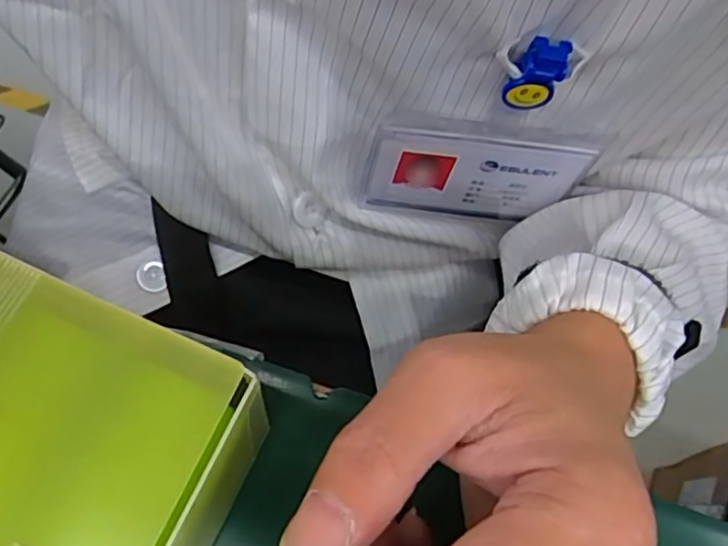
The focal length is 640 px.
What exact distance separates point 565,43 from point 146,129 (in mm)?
187

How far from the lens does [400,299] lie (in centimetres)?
38.8

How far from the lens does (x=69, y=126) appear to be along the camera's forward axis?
38.6cm

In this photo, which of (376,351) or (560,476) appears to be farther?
(376,351)

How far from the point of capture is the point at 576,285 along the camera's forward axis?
23.2cm

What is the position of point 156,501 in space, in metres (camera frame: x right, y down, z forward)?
(-0.048, 0.053, 0.146)

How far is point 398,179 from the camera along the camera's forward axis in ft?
1.011

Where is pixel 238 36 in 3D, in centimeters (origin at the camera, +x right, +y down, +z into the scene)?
(-5.3, -9.9, 26.7)

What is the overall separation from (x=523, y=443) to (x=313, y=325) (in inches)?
9.52

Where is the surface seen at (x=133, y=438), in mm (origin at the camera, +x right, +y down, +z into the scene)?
(-56, 40, 153)

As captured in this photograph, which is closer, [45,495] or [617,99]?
[45,495]

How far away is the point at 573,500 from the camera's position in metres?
0.139

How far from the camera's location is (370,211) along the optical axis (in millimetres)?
338

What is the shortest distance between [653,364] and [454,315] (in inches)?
7.31

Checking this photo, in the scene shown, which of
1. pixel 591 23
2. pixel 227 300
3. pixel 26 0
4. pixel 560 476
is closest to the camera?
pixel 560 476

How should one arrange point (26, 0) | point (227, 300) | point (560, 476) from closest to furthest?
point (560, 476) < point (26, 0) < point (227, 300)

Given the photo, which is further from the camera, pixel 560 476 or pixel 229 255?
pixel 229 255

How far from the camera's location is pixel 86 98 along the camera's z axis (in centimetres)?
28.1

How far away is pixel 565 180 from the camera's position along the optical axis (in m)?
0.305

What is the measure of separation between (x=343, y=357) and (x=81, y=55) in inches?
8.56

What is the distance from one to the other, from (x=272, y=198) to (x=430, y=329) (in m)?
0.134

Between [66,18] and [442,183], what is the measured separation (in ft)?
0.590

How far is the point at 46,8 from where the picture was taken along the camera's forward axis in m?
0.250
